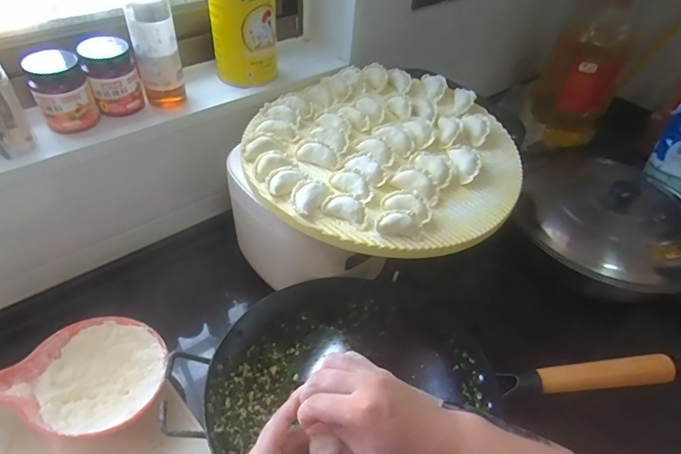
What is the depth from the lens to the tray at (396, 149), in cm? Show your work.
Edges: (242, 137), (521, 185)
Physical size across the view ~ 40.0 cm
Apparent size = sqrt((521 - 242)**2 + (185 - 137)**2) = 283 px
Focal length ~ 440 px
Distance from the camera = focal length * physical size / apparent size = 440 * 40.0 / 283 = 62.2 cm
